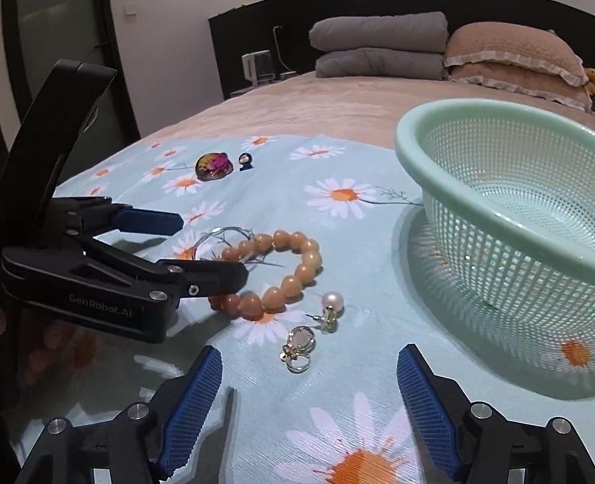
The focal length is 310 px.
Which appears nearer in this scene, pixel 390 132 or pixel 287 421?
pixel 287 421

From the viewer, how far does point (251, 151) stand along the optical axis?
39.1 centimetres

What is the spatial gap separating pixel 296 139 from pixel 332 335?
30.7 centimetres

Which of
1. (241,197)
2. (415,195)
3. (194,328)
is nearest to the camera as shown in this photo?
(194,328)

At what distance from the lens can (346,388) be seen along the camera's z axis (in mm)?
118

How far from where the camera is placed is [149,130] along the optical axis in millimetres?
1738

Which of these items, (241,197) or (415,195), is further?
(241,197)

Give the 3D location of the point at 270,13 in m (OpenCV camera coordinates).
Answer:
(-0.190, -1.550, 1.636)

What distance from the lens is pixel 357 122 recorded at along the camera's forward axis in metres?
0.44

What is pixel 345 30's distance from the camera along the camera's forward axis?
3.780ft

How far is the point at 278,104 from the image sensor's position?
738 mm

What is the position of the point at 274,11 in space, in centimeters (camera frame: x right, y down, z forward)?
(-16.6, -155.7, 161.7)

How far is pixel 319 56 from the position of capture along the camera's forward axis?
1.34 metres

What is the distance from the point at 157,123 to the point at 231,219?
193.4cm

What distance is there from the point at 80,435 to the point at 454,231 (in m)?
0.16

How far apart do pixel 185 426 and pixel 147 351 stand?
9.2 centimetres

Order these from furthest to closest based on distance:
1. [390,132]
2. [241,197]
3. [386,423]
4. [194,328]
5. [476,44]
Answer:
1. [476,44]
2. [390,132]
3. [241,197]
4. [194,328]
5. [386,423]

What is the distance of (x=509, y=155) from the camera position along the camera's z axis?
216mm

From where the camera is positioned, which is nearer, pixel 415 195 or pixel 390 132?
pixel 415 195

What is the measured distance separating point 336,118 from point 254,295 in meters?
0.40

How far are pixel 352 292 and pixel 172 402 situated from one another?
116 mm

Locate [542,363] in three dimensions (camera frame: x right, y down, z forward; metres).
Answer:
(0.122, 0.057, 0.106)

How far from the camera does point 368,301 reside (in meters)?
0.16
